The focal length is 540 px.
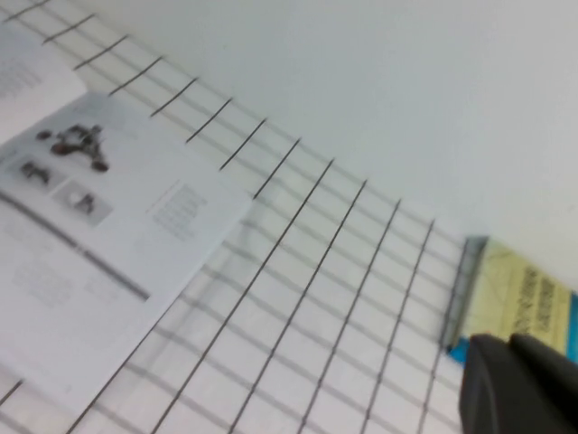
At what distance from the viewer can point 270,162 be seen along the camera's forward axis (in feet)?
1.975

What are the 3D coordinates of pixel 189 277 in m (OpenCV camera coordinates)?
(-0.080, 0.046, 0.473)

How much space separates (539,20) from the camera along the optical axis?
467 mm

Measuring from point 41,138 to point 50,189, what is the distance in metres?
0.059

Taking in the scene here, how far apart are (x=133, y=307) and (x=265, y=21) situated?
31.9 cm

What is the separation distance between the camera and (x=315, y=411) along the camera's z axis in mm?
447

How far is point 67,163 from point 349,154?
0.311 meters

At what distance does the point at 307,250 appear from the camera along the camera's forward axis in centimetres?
54.8

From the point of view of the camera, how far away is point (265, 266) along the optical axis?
514 millimetres

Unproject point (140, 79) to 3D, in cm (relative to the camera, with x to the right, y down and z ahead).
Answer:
(-15.2, -15.7, 59.0)

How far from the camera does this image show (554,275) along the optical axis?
0.643 metres

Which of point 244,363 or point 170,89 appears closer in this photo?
point 244,363

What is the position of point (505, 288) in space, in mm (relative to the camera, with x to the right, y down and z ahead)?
(244, 70, 597)

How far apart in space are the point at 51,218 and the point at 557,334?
20.31 inches

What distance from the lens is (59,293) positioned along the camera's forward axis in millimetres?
412

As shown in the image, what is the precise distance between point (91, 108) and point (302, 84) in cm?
22.1

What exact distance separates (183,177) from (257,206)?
8.0 cm

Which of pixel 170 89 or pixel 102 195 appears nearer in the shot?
pixel 102 195

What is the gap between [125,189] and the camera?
49.1 centimetres

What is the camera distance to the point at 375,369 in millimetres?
497

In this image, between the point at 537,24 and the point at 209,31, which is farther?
the point at 209,31
